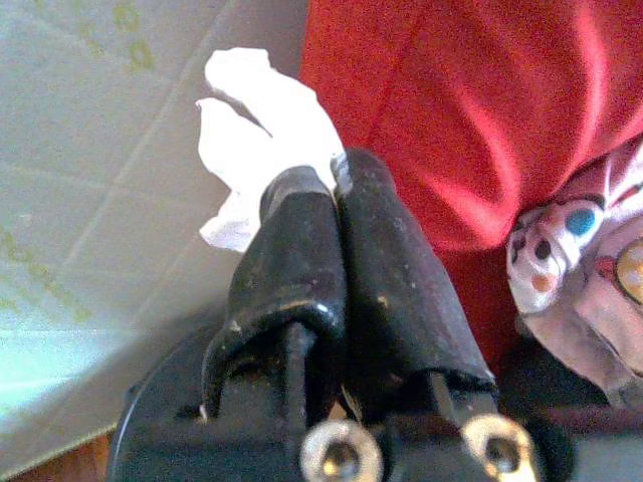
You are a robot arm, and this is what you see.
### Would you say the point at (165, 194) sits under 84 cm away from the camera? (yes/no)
Yes

